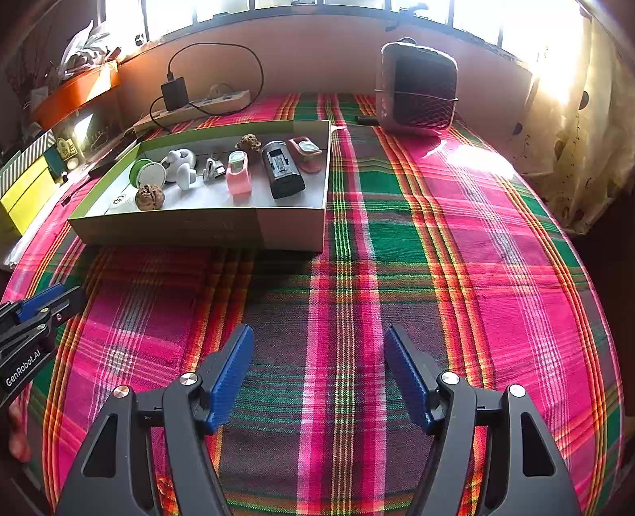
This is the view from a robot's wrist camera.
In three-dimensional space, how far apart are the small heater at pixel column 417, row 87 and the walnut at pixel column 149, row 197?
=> ~31.6cm
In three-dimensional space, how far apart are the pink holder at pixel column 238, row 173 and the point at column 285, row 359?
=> ~14.2cm
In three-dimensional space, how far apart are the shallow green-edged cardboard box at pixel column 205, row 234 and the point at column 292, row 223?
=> ~6.0cm
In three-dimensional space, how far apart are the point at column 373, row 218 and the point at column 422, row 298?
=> ~6.9cm
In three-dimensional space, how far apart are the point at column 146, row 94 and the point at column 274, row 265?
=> ~63.8cm
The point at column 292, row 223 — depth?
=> ~13.8cm
